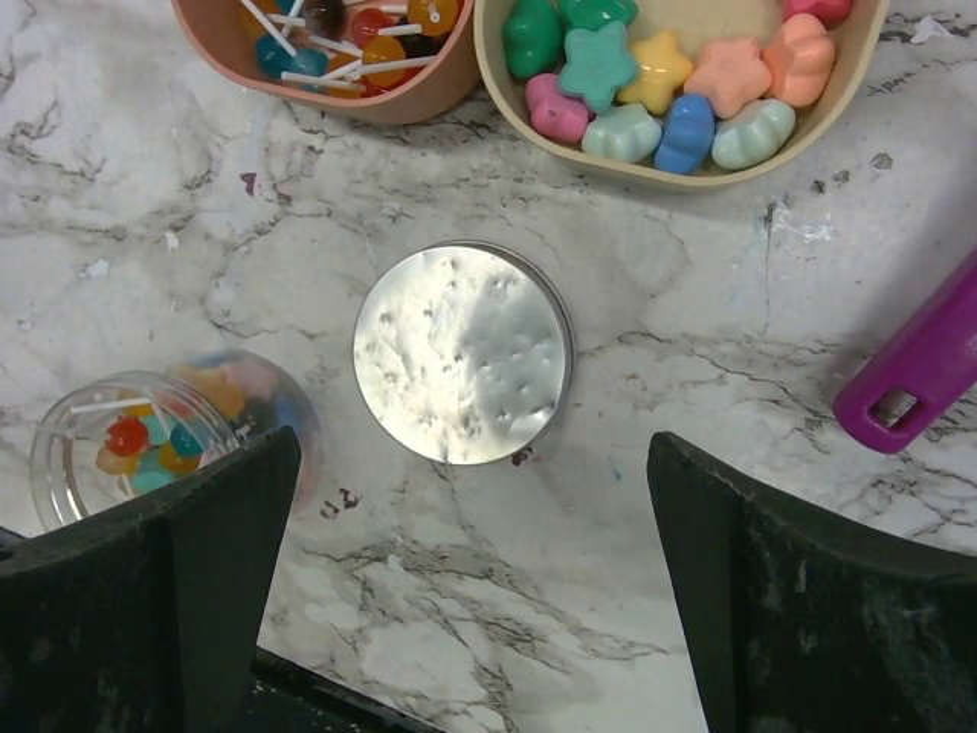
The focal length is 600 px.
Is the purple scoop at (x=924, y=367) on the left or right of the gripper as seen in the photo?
I'd say right.
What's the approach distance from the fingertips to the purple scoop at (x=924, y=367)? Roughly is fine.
Approximately 1 inch.
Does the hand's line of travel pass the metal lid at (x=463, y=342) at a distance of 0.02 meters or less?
No
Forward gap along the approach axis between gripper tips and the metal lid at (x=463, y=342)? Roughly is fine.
Close to 3 inches.
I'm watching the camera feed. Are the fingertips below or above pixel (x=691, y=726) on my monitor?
The fingertips appear above pixel (x=691, y=726) in the photo.
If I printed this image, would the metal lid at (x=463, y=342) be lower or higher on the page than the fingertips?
In the image, the metal lid at (x=463, y=342) appears higher than the fingertips.
